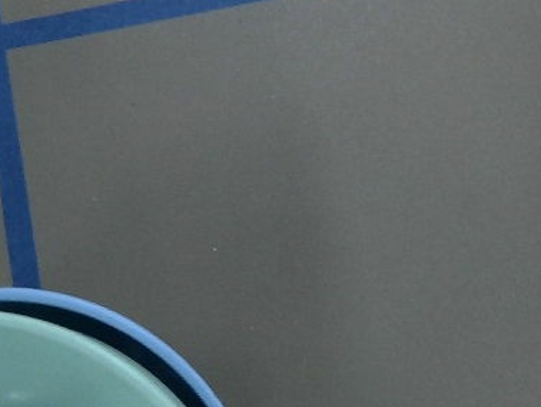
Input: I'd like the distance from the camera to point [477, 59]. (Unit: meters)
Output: 0.247 meters
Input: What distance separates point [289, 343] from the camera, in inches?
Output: 9.0 inches
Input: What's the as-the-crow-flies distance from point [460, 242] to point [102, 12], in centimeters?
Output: 15.2 centimeters
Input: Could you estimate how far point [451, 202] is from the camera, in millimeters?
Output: 239 millimeters
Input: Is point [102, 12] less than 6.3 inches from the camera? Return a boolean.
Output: false
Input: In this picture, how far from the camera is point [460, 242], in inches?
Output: 9.4 inches
